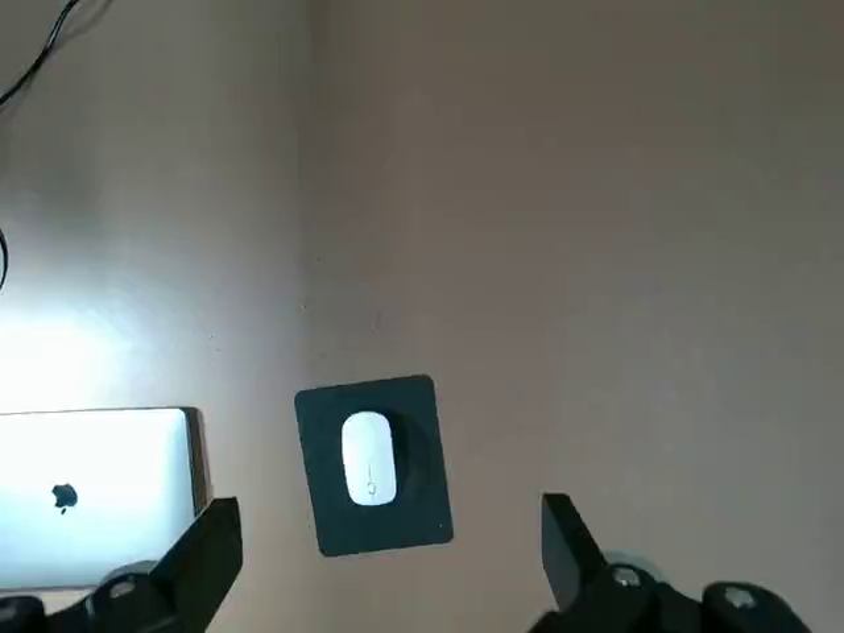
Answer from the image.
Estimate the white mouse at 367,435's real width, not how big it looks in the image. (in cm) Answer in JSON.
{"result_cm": 6.0}
